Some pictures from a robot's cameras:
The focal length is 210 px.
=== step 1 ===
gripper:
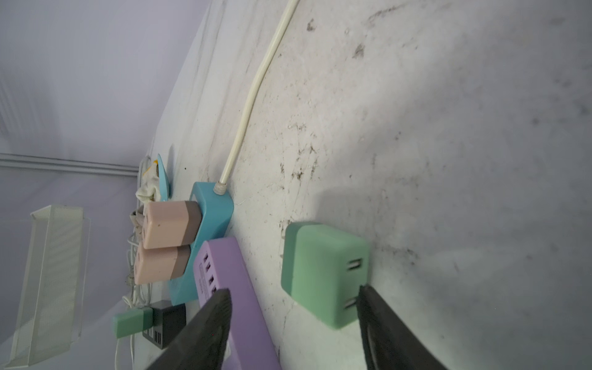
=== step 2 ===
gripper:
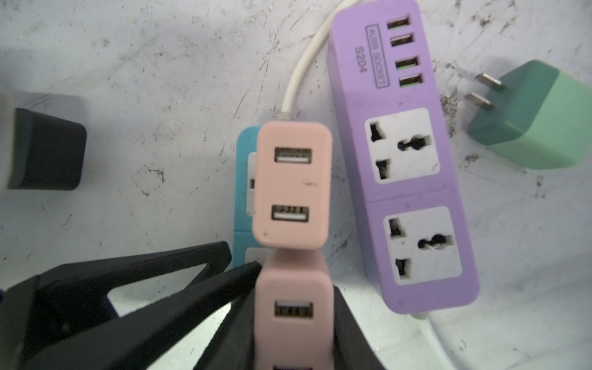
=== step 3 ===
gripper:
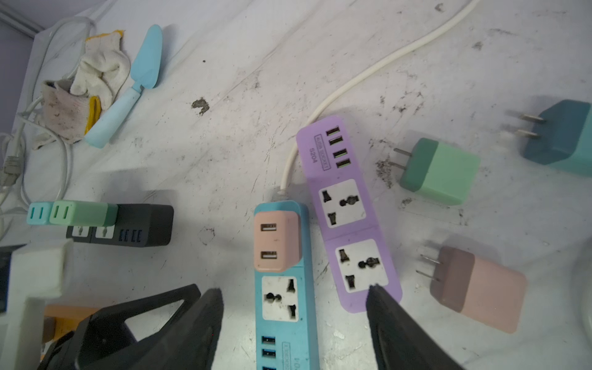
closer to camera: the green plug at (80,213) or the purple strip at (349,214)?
purple strip
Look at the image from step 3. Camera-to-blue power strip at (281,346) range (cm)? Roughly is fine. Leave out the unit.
18
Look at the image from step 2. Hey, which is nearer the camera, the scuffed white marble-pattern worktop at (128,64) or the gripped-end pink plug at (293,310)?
gripped-end pink plug
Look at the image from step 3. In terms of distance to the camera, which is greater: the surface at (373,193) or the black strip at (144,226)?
black strip at (144,226)
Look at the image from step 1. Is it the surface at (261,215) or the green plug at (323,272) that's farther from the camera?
surface at (261,215)
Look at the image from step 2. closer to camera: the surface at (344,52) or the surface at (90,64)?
surface at (344,52)
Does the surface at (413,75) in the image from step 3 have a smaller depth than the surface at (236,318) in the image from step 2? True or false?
False.
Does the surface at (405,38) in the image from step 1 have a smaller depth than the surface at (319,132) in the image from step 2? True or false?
False.
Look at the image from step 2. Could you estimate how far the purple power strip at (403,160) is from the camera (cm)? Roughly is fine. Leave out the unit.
11
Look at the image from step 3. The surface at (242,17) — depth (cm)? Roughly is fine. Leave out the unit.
30
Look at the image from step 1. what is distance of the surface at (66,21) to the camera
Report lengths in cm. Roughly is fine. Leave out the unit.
34
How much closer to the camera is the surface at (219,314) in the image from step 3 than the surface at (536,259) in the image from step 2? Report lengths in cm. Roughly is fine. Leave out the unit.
4
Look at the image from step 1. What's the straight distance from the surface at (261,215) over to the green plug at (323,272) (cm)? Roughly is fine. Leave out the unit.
10
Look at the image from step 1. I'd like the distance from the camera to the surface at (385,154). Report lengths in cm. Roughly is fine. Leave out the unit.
12
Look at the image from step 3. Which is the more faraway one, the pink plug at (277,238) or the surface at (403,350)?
pink plug at (277,238)
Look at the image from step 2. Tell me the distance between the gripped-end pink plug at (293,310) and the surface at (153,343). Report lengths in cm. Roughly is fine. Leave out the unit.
4
